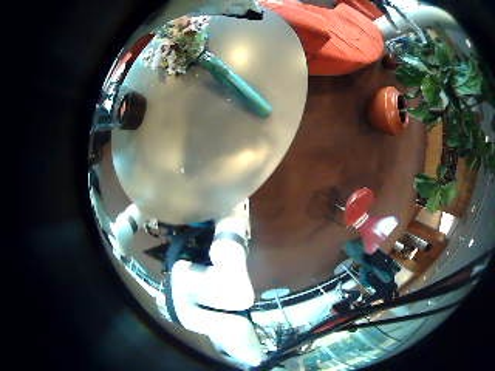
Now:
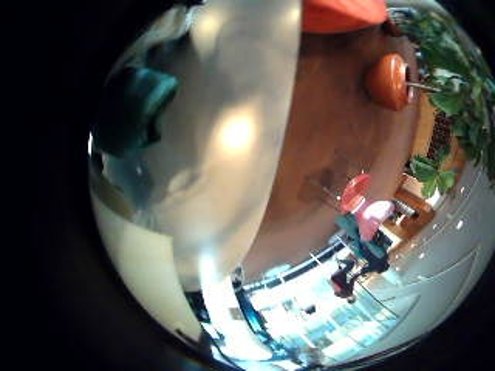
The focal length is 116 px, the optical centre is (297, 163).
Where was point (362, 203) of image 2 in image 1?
[366, 218]
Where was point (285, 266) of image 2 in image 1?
[284, 290]
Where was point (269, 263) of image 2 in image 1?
[268, 283]
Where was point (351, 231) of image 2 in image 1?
[358, 256]
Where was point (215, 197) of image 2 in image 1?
[282, 122]
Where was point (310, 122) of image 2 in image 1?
[319, 144]
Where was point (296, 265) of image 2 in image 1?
[297, 291]
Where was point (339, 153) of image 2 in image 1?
[345, 174]
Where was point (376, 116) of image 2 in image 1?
[379, 143]
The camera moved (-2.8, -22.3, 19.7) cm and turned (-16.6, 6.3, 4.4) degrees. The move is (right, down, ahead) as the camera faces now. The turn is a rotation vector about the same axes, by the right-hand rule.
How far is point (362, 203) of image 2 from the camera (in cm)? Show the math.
Match in image 1: (366, 218)
Lens distortion: too large to triangulate
Depth ≈ 113.0 cm
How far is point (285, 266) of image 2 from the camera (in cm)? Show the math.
Match in image 1: (284, 290)
Lens distortion: too large to triangulate
Depth ≈ 200.3 cm
